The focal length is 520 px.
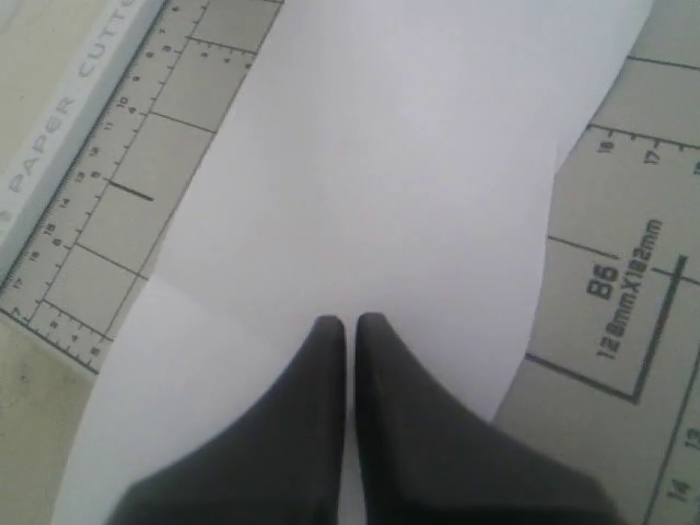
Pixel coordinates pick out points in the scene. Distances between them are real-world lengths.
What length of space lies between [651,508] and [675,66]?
0.333 feet

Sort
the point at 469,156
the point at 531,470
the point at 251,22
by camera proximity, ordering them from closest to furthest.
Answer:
the point at 531,470, the point at 469,156, the point at 251,22

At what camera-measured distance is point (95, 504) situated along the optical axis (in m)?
0.142

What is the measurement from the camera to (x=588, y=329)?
11.7 cm

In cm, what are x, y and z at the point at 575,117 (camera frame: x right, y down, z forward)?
(5.9, -3.1, 13.5)

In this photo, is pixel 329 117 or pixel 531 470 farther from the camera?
pixel 329 117

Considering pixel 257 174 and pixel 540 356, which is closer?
pixel 540 356

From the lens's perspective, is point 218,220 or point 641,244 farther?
point 218,220

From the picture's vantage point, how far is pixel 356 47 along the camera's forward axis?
0.542 ft

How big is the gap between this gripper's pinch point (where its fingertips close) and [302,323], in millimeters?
22

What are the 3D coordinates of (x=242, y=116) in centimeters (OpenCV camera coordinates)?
(-3.2, -4.0, 17.1)

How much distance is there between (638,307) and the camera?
0.380ft

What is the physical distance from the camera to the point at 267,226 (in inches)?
6.04

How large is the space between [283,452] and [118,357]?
0.107 meters

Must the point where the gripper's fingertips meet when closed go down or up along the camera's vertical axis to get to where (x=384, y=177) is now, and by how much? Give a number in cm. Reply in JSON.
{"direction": "up", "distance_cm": 4.5}

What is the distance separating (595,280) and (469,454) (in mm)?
71

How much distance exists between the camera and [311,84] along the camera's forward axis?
0.166 meters

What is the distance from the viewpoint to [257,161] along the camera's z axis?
0.163m

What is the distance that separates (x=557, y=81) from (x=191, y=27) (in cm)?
12.6

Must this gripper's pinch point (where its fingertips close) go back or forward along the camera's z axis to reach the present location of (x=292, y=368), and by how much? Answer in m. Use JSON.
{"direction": "back", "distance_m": 0.029}

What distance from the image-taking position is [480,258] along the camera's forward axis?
0.130 metres

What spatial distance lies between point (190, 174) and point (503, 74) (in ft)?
0.325

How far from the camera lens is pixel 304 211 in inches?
5.94

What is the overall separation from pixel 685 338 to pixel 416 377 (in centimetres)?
6.2

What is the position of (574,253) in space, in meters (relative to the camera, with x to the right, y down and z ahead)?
(0.054, 0.003, 0.124)

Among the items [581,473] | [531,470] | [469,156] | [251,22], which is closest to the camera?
[531,470]

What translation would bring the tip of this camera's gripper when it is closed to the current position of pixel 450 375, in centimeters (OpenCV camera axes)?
(2.5, 0.3, 0.2)
